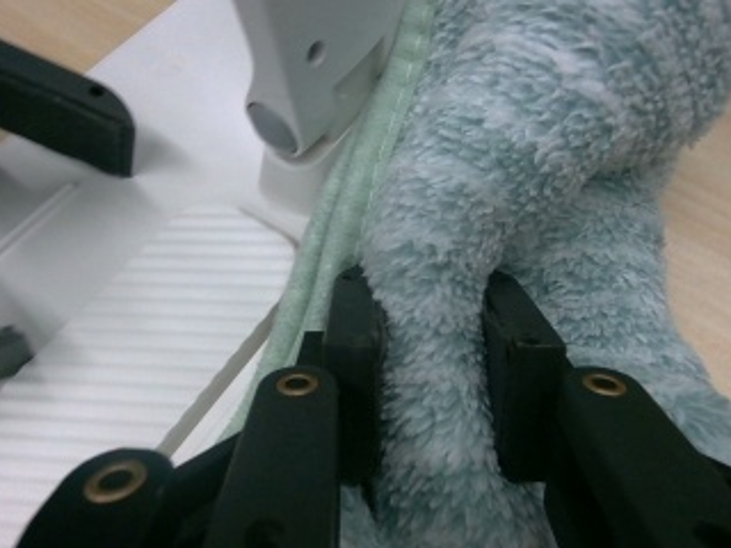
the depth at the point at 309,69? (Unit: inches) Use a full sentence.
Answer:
The photo places the point at 309,69 at a depth of 3.5 inches.
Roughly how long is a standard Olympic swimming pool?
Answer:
50 metres
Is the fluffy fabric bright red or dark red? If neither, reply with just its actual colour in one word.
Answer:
Teal
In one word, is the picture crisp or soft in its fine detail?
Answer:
Soft
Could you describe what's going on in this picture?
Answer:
A black two-fingered gripper is pinching a fold of fluffy, blue-green and white fabric. To the left is a white and grey object with a ridged surface and black parts, with a pale green fabric edge running alongside it. Everything appears to rest on a light wood-coloured surface.
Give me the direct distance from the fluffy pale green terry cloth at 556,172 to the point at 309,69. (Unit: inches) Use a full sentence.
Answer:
In the real scene, the fluffy pale green terry cloth at 556,172 and the point at 309,69 are separated by 1.8 inches, point to point.
